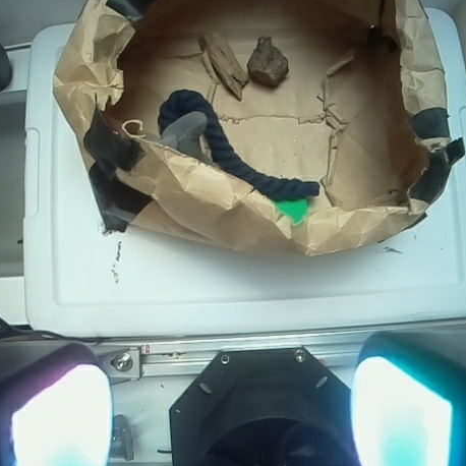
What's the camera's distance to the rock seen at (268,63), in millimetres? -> About 283 millimetres.
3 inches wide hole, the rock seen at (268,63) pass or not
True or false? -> True.
